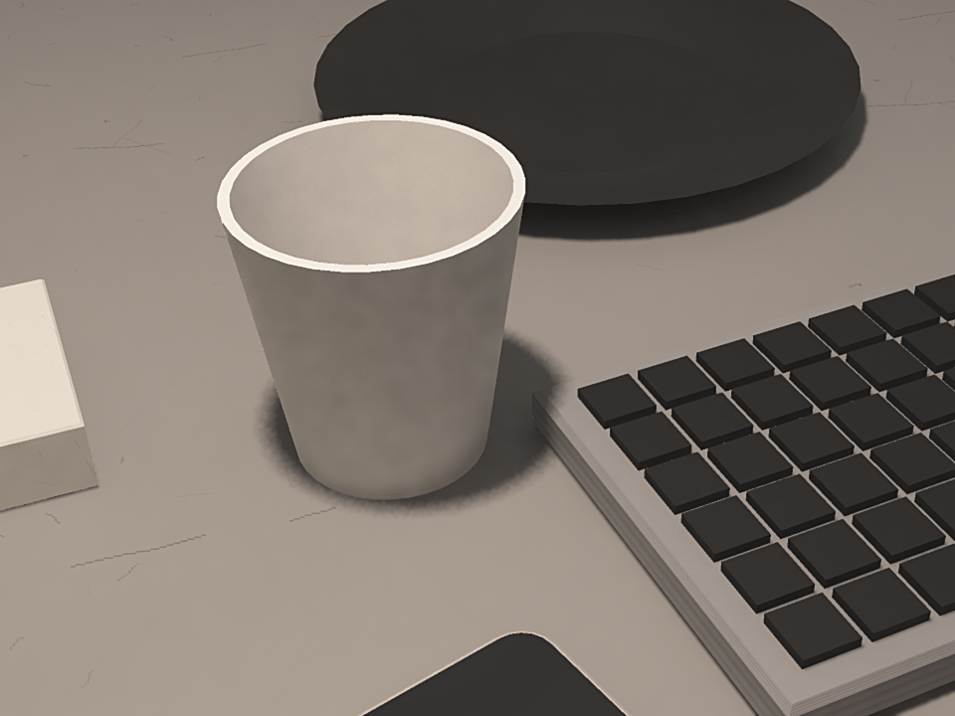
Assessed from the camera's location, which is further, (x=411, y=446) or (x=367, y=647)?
(x=411, y=446)

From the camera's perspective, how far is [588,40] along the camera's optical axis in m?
0.64

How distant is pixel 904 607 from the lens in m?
0.36

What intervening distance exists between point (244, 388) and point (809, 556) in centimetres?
17.8

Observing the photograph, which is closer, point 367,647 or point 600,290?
point 367,647

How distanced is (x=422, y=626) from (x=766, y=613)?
0.08 metres

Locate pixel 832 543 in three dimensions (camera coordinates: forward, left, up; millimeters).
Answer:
(374, -87, -45)

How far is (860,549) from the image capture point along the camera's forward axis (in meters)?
0.37

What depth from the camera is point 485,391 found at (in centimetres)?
41.0

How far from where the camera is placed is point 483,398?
0.41m

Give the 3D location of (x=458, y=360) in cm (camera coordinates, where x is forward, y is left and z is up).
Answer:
(38.9, 0.5, -0.1)

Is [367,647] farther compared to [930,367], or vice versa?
[930,367]

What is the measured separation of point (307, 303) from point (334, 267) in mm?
14

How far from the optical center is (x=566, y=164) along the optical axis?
553 mm

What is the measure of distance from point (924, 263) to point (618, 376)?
0.13 m

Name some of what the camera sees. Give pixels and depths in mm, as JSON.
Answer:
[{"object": "cup", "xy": [379, 331], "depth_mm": 372}]

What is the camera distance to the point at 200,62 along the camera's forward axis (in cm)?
63.9

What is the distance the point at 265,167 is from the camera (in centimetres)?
40.8
